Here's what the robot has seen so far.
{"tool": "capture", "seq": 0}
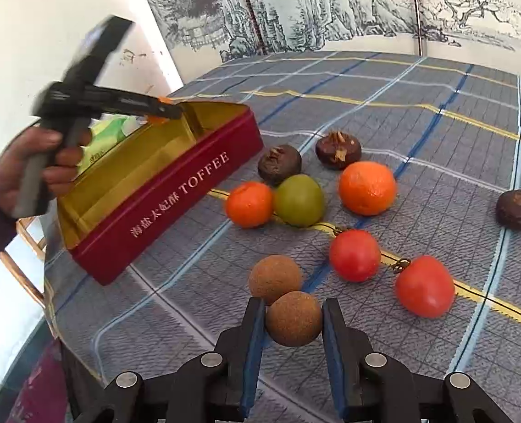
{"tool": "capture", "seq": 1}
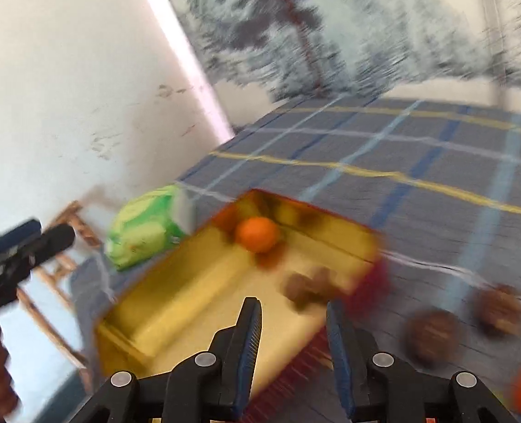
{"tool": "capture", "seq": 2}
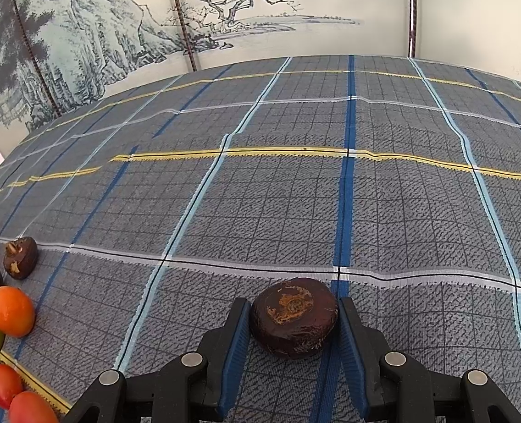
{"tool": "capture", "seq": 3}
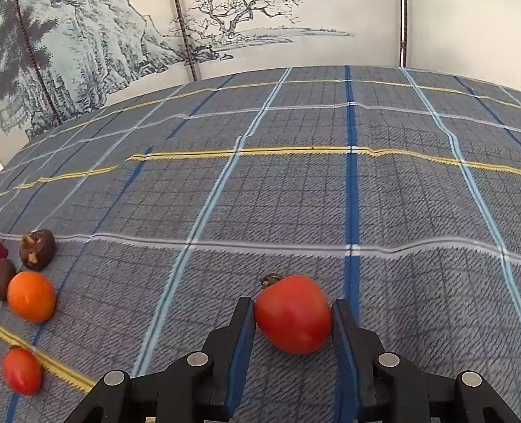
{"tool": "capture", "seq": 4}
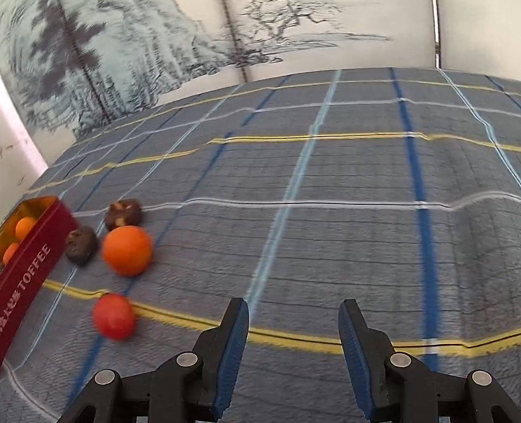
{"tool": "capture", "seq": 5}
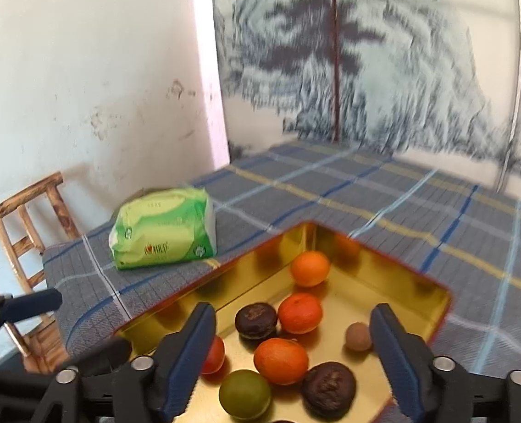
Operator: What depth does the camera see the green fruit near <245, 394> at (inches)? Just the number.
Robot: 6.4
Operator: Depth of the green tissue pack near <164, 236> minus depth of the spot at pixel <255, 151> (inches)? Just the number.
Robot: -29.5
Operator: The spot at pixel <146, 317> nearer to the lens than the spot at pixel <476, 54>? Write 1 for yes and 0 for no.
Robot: 1
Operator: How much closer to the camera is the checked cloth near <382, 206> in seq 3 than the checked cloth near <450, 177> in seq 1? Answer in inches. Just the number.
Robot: 3.7
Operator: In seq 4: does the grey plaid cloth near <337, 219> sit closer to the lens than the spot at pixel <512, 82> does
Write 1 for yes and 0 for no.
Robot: 1
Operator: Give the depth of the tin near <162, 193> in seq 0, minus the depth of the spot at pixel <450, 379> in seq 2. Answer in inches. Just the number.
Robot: 7.4
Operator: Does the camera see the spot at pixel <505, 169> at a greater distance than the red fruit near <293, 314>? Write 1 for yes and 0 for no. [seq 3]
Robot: 1
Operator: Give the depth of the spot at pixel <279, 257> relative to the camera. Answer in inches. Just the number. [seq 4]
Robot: 7.3
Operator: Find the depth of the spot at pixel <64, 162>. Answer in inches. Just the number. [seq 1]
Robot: 32.6
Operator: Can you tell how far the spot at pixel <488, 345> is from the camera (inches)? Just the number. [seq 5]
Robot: 7.0
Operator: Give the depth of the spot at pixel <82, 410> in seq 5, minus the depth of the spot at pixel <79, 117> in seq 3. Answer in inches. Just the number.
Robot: -21.1
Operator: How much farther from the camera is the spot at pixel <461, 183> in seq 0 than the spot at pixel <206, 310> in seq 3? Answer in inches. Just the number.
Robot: 1.8
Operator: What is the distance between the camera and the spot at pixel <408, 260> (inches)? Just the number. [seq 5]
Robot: 11.8
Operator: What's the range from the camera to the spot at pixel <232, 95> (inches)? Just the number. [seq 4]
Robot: 20.3
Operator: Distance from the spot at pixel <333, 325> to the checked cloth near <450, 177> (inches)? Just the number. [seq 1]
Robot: 10.9
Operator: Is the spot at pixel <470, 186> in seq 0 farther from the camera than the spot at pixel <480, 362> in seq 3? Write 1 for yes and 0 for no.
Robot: 1
